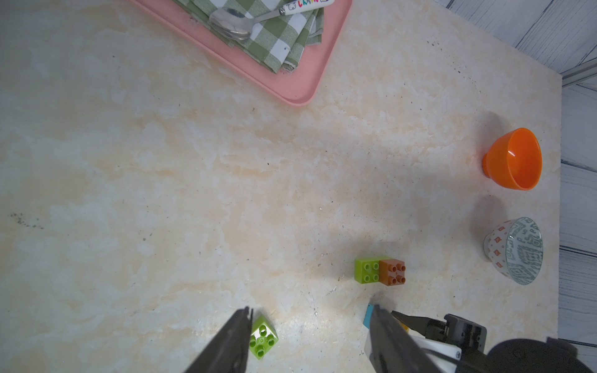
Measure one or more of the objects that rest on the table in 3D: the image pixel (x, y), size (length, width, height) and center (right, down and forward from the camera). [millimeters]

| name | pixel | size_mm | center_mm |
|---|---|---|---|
| brown toy block | [391, 271] | [32, 29, 41] | [133, 119, 311] |
| green toy block | [367, 270] | [46, 33, 22] | [109, 118, 313] |

